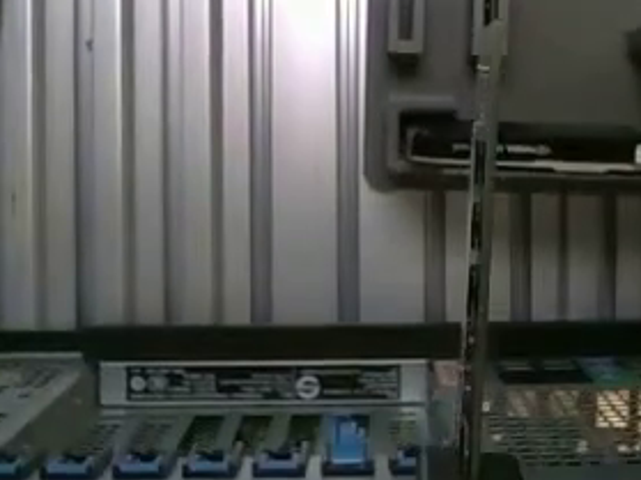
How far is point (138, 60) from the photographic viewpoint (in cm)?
40.9

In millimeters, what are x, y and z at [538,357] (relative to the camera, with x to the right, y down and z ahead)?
(97, 51, 403)

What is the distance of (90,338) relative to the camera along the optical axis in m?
0.41

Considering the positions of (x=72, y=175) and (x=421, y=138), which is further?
(x=72, y=175)

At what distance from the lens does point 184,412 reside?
0.41m

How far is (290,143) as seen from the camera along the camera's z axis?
16.25 inches

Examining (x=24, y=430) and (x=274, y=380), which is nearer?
(x=24, y=430)

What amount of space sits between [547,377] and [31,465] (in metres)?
0.20

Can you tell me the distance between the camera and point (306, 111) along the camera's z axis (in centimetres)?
41.1

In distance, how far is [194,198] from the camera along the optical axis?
41.7cm

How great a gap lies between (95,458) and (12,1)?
0.733ft

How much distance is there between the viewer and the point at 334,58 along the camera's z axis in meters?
0.41

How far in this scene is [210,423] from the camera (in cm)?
38.5

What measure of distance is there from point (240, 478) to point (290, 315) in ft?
0.49

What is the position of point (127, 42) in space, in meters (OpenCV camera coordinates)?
(-0.087, -0.090, 0.412)

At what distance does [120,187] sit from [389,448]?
0.610 feet

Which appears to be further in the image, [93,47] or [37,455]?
[93,47]

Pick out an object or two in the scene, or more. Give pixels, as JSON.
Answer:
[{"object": "ram", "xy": [476, 233]}]
